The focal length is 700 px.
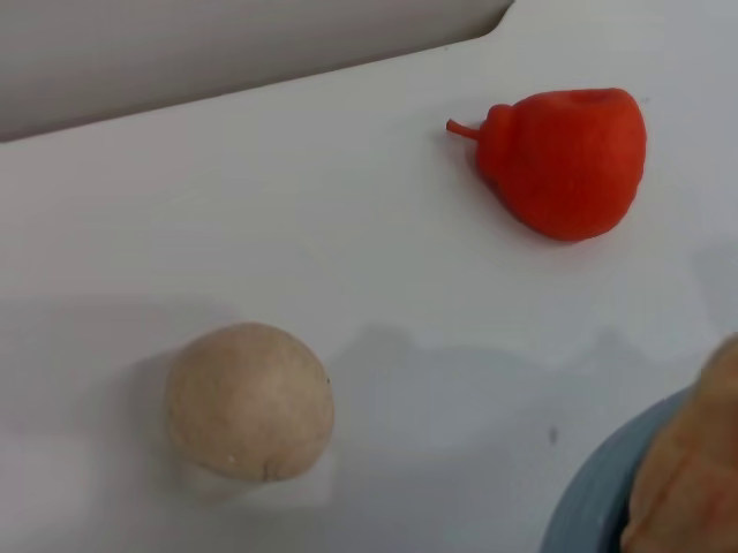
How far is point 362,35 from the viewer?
0.412m

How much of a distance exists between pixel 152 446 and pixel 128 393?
0.023 metres

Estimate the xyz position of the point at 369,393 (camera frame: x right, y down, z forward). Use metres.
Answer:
(0.004, 0.050, 0.307)

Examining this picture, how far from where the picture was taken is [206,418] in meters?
0.241

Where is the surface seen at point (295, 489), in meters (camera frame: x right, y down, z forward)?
(-0.026, 0.083, 0.278)

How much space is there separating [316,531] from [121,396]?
92 millimetres

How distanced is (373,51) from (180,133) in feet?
0.478

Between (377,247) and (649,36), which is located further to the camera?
(649,36)

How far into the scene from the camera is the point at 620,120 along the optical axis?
34.2 centimetres

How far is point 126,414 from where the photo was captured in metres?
0.273

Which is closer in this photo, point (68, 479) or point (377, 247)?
point (68, 479)

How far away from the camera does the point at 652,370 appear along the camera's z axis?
1.173 feet

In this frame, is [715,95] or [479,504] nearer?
[479,504]

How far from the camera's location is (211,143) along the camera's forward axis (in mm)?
345

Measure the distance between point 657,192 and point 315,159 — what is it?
208 mm

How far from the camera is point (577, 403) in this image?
335 millimetres

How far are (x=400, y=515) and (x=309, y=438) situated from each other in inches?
2.48

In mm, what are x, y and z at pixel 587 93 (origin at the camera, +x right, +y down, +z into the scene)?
(115, -95, 361)

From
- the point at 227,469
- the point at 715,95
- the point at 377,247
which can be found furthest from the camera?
the point at 715,95

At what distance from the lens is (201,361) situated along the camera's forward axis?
0.813 ft

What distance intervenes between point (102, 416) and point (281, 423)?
3.00 inches

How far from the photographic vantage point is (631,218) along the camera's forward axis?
403mm

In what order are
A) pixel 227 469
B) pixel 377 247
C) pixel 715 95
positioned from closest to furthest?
pixel 227 469 → pixel 377 247 → pixel 715 95
